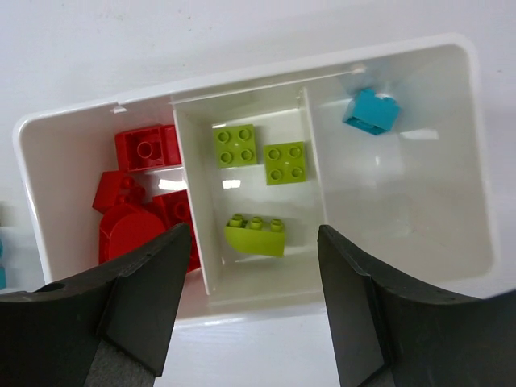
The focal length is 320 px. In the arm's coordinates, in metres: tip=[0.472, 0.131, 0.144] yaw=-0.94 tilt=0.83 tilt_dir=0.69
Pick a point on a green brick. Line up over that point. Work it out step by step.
Green brick: pixel (285, 167)
Spot straight below the gripper: (268, 207)
Gap right in the image ≈ 0.014 m
Gap up in the image ≈ 0.033 m
Image right, in the arm's axes = (cos(yaw), sin(yaw)) = (cos(-0.94), sin(-0.94)) = (0.590, -0.808)
Image up, in the arm's axes = (-sin(yaw), cos(yaw)) = (0.808, 0.590)
Move = gap right * image right + gap up * image up = 0.014 * (0.590, -0.808) + 0.033 * (0.808, 0.590) = (0.035, 0.008) m
New position = tip + move = (0.472, 0.131) + (0.035, 0.008) = (0.507, 0.139) m
Distance to move = sqrt(0.035^2 + 0.008^2) = 0.036 m
Lined up before the move (within 0.02 m)? 0.036 >= 0.02, so no
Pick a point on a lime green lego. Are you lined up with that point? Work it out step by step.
Lime green lego: pixel (256, 237)
Spot straight below the gripper: (268, 207)
Gap right in the image ≈ -0.007 m
Gap up in the image ≈ -0.020 m
Image right, in the arm's axes = (cos(yaw), sin(yaw)) = (cos(-0.94), sin(-0.94)) = (0.590, -0.808)
Image up, in the arm's axes = (-sin(yaw), cos(yaw)) = (0.808, 0.590)
Move = gap right * image right + gap up * image up = -0.007 * (0.590, -0.808) + (-0.020) * (0.808, 0.590) = (-0.020, -0.006) m
New position = tip + move = (0.472, 0.131) + (-0.020, -0.006) = (0.452, 0.125) m
Distance to move = sqrt((-0.020)^2 + (-0.006)^2) = 0.021 m
Lined up (within 0.02 m)? 0.021 >= 0.02, so no
